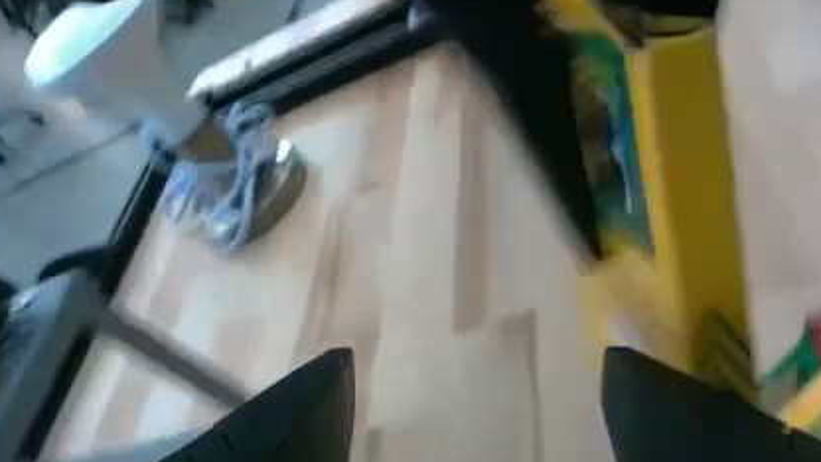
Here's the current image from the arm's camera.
Query: Seen from my wrist camera, is the held box at <656, 156> above or below my line, and how far?
Result: Up: 4.0cm
Query: Side of the held box at <656, 156> with respect to the end effector: left or right?
Result: Right
